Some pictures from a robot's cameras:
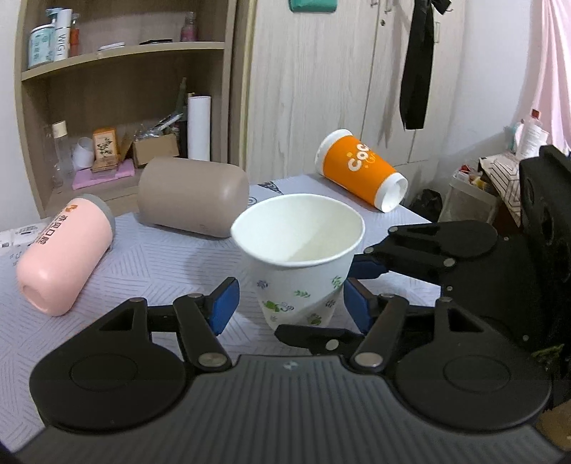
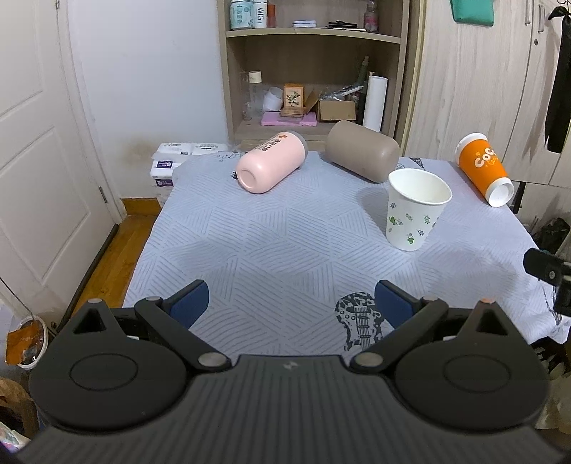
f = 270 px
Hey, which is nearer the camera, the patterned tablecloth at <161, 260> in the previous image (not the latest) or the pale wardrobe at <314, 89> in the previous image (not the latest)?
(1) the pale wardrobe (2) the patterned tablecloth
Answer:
2
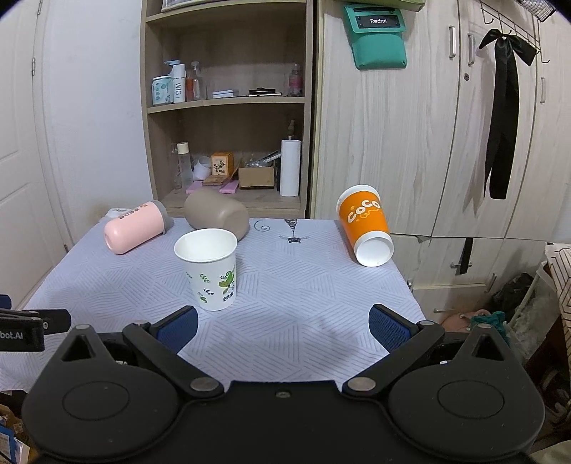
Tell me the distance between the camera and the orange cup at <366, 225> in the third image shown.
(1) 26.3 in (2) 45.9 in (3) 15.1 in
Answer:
3
